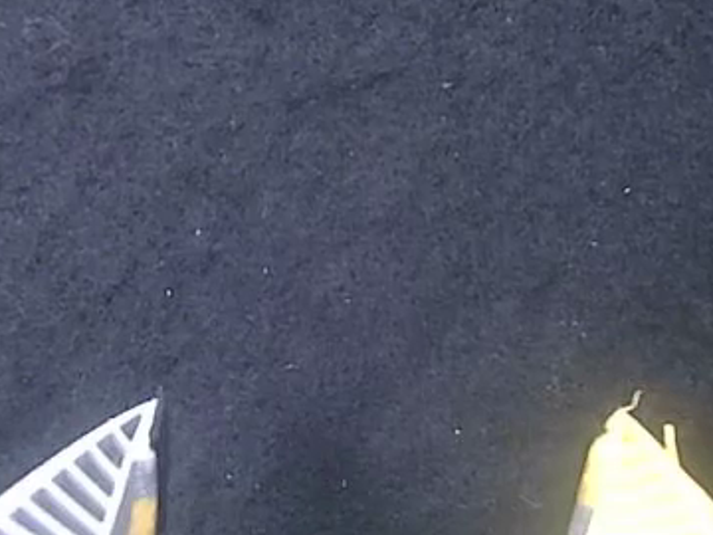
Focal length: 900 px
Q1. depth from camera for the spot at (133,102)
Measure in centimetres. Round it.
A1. 19

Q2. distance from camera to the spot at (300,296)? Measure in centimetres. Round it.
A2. 18

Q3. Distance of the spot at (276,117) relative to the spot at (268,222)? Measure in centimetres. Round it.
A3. 2

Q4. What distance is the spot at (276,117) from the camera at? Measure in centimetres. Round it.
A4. 19

